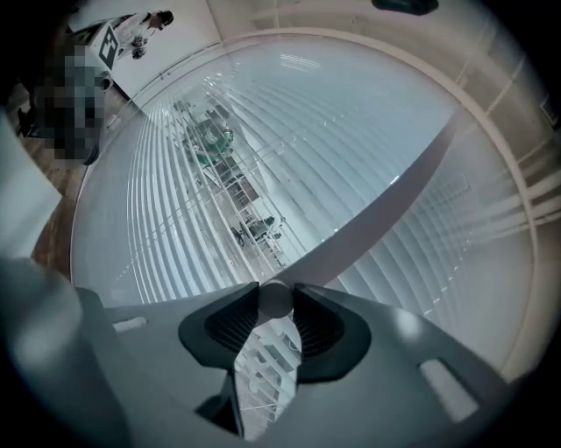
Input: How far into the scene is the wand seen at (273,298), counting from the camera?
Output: 9.2 cm.
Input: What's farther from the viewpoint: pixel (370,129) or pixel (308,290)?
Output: Pixel (370,129) is farther.
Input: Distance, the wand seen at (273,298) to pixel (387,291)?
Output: Around 15.6 cm, point to point.
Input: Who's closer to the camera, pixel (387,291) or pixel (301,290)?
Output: That's pixel (301,290).
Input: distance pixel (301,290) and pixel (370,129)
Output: The distance is about 29.9 cm.
